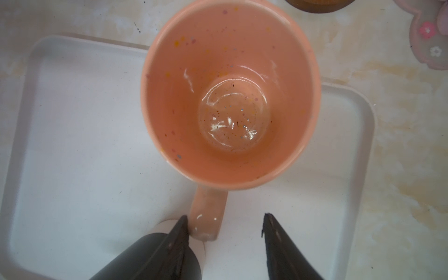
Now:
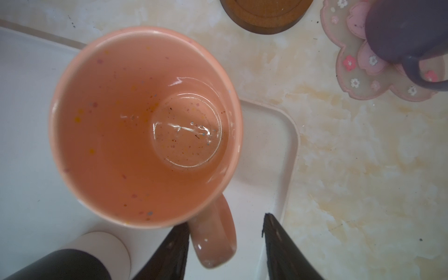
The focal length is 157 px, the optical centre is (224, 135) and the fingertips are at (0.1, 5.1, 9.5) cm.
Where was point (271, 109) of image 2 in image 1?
[340, 89]
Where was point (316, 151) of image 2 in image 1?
[392, 131]
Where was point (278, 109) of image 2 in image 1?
[349, 88]
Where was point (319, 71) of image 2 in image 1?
[389, 43]
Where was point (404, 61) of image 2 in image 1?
out of view
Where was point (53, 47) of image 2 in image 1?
[124, 51]
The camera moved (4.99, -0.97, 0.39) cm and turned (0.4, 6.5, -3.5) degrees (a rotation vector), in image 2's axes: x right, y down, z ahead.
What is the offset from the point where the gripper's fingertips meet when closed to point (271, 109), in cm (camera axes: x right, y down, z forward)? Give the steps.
Same point in image 1: (340, 89)
Lens distortion: small
With the camera's turn undone = (340, 89) rotated by (-0.4, -6.5, 3.5) degrees = (317, 100)
Shift in x = 317 − 271 = 46 px
Pixels from centre = 317 − 224 = 93 px
Depth = (focal length × move right − pixels from centre × move ahead) / shift = (157 × 4.99 − 93 × 0.39) / 46 = (783.43 − 36.27) / 46 = 747.16 / 46 = 16.2 cm
Right of the camera ≈ 4.8 cm
Down from the camera ≈ -2.5 cm
From the fingertips = (right, down, depth) − fingertips = (4.8, -2.5, 16.2) − (0.1, 5.1, 9.5) = (4.7, -7.6, 6.7) cm
Would the fingertips close on that exact spot? no
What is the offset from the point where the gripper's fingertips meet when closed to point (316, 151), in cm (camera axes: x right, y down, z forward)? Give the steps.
Same point in image 1: (392, 131)
Lens distortion: small
With the camera's turn undone = (392, 131) rotated by (-0.4, -6.5, 3.5) degrees = (358, 141)
Shift in x = 358 − 316 = 42 px
Pixels from centre = 358 − 224 = 134 px
Depth = (focal length × move right − pixels from centre × move ahead) / shift = (157 × 4.99 − 134 × 0.39) / 42 = (783.43 − 52.26) / 42 = 731.17 / 42 = 17.4 cm
Right of the camera ≈ 10.2 cm
Down from the camera ≈ 1.6 cm
From the fingertips = (right, down, depth) − fingertips = (10.2, 1.6, 17.4) − (0.1, 5.1, 9.5) = (10.1, -3.5, 7.9) cm
Would the fingertips close on that exact spot? no
